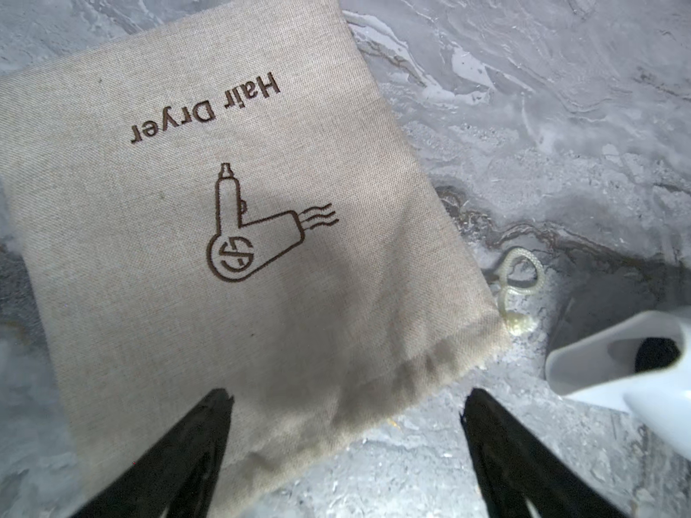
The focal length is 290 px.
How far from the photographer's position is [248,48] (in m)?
0.181

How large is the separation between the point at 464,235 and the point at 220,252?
5.49 inches

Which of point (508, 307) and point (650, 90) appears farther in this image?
point (650, 90)

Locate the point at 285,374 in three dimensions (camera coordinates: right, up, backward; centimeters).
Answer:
(-3.0, -5.5, -15.1)

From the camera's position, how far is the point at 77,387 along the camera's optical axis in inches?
5.64

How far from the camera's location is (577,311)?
0.554 feet

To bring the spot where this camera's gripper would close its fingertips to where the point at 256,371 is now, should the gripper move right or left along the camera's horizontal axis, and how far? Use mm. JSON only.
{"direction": "left", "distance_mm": 47}

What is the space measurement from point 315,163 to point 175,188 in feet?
0.261

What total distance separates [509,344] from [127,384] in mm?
198

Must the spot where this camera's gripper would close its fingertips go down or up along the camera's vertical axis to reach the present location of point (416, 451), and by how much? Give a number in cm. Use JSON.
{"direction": "down", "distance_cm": 4.4}

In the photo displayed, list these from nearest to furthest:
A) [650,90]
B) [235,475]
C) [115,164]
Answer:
[235,475], [115,164], [650,90]

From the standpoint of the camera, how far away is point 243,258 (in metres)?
0.159

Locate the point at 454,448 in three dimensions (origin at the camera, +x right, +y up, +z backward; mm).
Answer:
(56, -90, -151)

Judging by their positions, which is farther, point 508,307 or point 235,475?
point 508,307

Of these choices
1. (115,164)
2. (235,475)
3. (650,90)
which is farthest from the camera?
(650,90)

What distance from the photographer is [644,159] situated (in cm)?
19.1

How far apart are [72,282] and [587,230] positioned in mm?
294

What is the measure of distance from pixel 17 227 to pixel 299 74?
0.569ft

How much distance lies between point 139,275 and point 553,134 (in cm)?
26.5

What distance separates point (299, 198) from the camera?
16.8 cm

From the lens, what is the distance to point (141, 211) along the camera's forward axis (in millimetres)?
159

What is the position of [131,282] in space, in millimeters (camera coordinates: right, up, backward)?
(-111, -11, -153)

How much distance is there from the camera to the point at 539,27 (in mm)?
204

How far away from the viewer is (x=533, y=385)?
160 millimetres

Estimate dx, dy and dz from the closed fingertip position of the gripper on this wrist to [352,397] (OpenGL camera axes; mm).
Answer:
(2, -20, -53)

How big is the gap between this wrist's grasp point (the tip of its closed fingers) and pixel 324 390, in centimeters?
5.7

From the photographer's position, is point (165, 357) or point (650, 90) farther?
point (650, 90)
